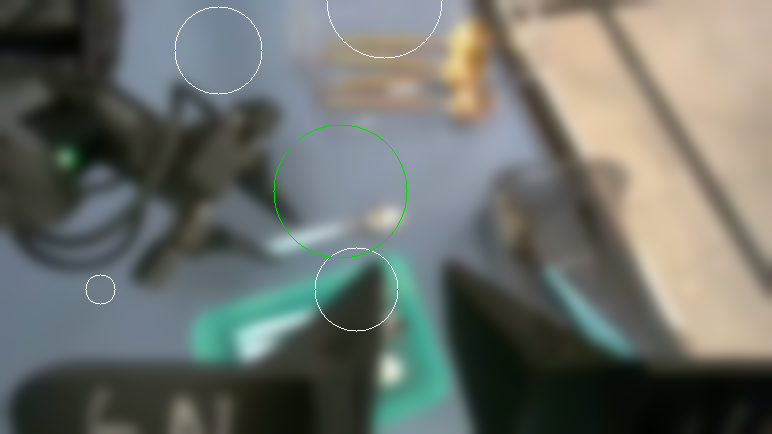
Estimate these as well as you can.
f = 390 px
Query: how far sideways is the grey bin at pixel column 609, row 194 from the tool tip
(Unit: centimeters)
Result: right: 21.4
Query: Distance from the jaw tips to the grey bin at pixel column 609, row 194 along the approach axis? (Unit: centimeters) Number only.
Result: 27.4
